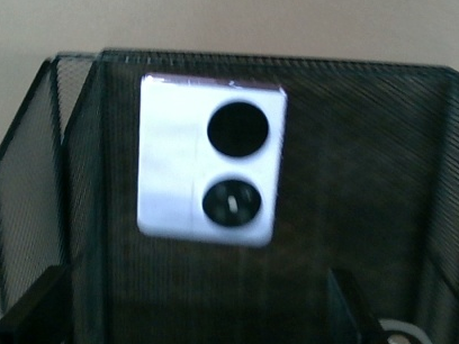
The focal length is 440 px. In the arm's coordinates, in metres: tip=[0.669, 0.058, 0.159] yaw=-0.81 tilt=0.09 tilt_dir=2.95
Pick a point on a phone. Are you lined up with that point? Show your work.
Phone: pixel (214, 174)
Spot straight below the gripper: (220, 208)
Error right in the picture ≈ -0.003 m
Error up in the picture ≈ 0.018 m
Picture right, in the arm's axes = (cos(yaw), sin(yaw)) = (cos(-0.81), sin(-0.81)) = (0.689, -0.724)
Picture up, in the arm's axes = (-sin(yaw), cos(yaw)) = (0.724, 0.689)
Move = error right × picture right + error up × picture up = -0.003 × (0.689, -0.724) + 0.018 × (0.724, 0.689) = (0.011, 0.015) m
New position = tip + move = (0.669, 0.058) + (0.011, 0.015) = (0.680, 0.073) m
Length of the move = √(0.011² + 0.015²) = 0.019 m
Lined up (within 0.02 m)? 0.019 < 0.02, so yes
